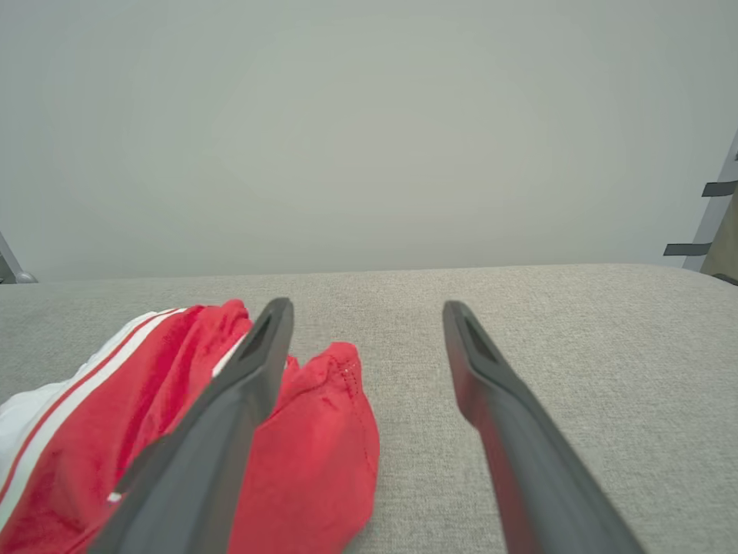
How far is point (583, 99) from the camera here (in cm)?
47.6

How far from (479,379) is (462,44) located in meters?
0.487

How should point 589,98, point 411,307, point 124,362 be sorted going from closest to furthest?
point 124,362 < point 411,307 < point 589,98

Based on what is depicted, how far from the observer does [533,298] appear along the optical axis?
340mm

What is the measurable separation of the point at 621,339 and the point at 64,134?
0.754 metres

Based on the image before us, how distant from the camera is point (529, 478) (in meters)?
0.063

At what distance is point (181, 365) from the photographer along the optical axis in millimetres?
194

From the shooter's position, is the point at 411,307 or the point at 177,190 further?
the point at 177,190

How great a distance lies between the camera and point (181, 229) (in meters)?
0.616

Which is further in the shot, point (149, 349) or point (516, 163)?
point (516, 163)

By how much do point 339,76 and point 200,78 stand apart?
0.190 meters

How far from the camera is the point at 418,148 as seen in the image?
1.709ft

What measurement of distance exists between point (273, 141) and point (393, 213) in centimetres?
20.3

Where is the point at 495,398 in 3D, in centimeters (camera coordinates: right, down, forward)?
(2.5, 2.4, 7.7)

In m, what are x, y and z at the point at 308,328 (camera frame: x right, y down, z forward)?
(-0.049, 0.042, 0.304)

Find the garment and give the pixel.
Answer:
[317,430]

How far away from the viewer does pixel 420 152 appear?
1.715 ft

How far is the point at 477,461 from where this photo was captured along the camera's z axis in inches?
7.86
